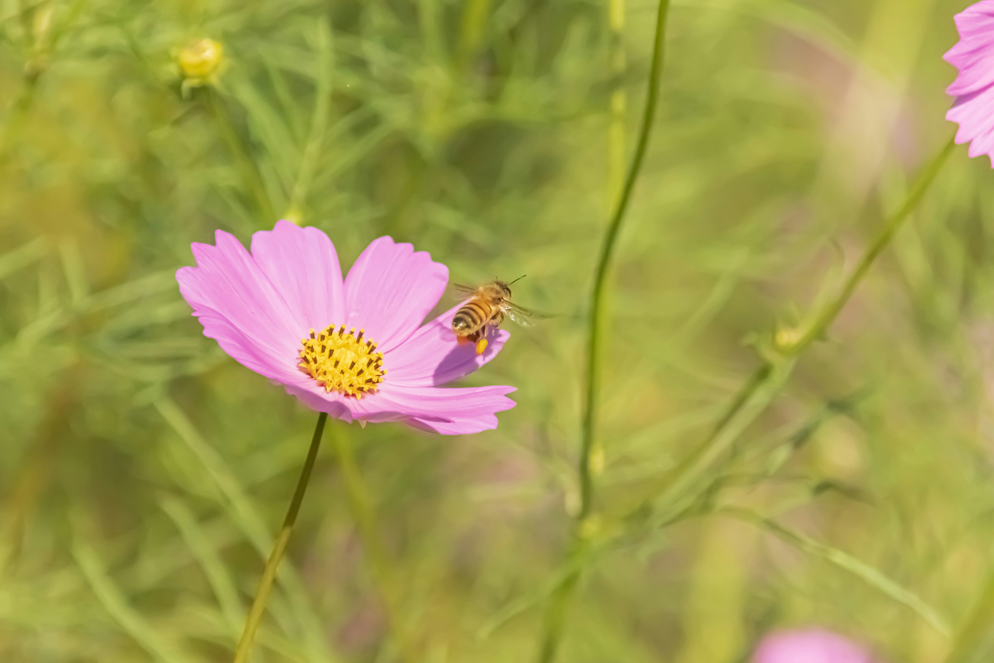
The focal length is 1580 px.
Operator: Give me the depth of the pink cosmos flower at pixel (343,328). Measure in centimetres.
Robot: 26.4 centimetres.
Operator: what is distance between the pink cosmos flower at pixel (343,328) and the honey bee at pixel (487,312)
Measure in centimetres.
Robot: 2.7 centimetres.
Operator: What's the depth of the honey bee in this frame? Measure in centimetres.
Robot: 27.5 centimetres.
Operator: Would the spot at (979,76) be more than 10 centimetres from the camera in this shot?
Robot: Yes.
